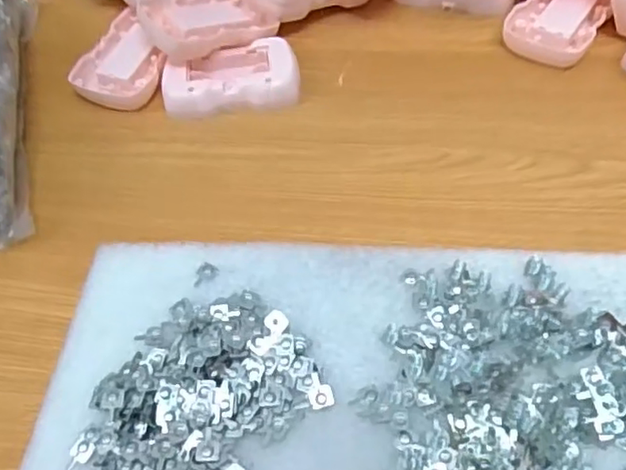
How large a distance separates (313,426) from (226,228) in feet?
0.414

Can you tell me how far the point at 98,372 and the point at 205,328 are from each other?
0.171 feet

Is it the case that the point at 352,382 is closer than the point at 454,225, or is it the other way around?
the point at 352,382

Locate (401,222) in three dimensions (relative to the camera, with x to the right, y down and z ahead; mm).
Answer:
(48, -7, 345)

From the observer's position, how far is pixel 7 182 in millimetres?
353

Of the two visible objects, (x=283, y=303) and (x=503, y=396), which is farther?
(x=283, y=303)

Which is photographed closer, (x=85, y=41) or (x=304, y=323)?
(x=304, y=323)

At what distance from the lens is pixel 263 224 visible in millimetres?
352

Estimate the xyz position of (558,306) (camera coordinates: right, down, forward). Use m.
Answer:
(0.115, 0.033, 0.299)

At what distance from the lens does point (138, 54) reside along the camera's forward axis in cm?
42.9

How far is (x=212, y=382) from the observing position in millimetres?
283

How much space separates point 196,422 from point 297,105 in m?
0.210

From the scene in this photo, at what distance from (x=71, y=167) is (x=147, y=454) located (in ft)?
0.629

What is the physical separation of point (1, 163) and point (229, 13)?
181mm

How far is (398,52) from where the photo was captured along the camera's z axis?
17.11 inches

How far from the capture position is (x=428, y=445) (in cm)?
26.3

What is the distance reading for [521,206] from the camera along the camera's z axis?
0.351 metres

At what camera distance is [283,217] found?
354 mm

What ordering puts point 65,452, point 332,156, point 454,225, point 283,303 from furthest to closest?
1. point 332,156
2. point 454,225
3. point 283,303
4. point 65,452

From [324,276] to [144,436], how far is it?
0.112 m

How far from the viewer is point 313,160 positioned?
0.377 m

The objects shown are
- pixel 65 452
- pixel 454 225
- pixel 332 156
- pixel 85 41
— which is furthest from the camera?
pixel 85 41

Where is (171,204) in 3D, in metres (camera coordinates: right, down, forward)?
(-0.081, -0.017, 0.364)
